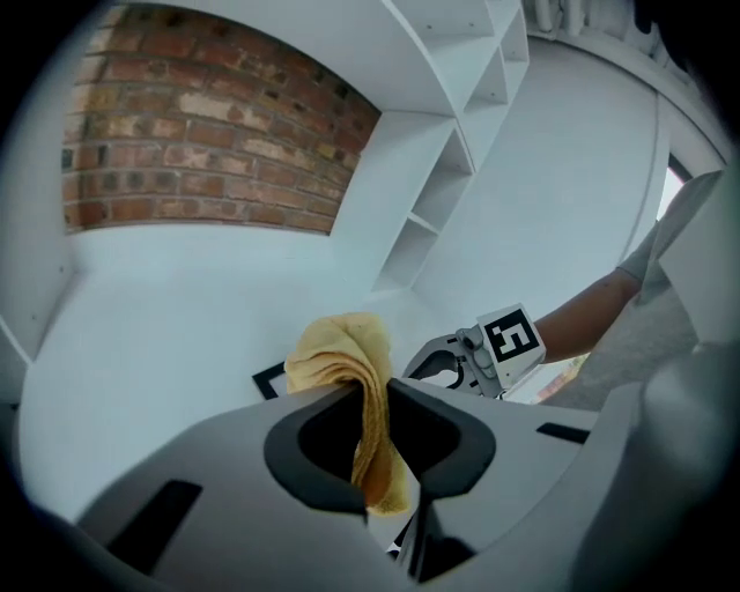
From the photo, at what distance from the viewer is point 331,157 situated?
455 millimetres

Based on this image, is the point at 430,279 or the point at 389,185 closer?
the point at 389,185

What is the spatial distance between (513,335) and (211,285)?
499 mm

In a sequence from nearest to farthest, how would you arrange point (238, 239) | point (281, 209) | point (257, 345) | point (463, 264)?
point (257, 345), point (238, 239), point (281, 209), point (463, 264)

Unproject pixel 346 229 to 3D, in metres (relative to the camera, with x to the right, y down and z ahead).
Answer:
(-0.079, -0.200, 0.505)

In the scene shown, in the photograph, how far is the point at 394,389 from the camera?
9.1 cm

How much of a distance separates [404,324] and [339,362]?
394 millimetres

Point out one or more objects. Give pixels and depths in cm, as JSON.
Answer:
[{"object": "yellow cloth", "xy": [341, 359], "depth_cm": 10.0}]

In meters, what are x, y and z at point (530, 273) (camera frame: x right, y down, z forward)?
(0.655, -0.091, 0.579)

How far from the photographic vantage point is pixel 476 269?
25.55 inches

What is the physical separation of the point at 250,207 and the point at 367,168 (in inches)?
13.47

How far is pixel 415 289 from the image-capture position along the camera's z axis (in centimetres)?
72.9

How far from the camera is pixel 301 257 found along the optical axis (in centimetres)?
52.0

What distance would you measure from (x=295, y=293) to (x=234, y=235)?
0.692 feet

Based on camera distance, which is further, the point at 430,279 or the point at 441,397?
the point at 430,279

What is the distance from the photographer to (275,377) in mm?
198

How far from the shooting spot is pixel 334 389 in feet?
0.292

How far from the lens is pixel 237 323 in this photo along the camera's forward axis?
0.243 metres
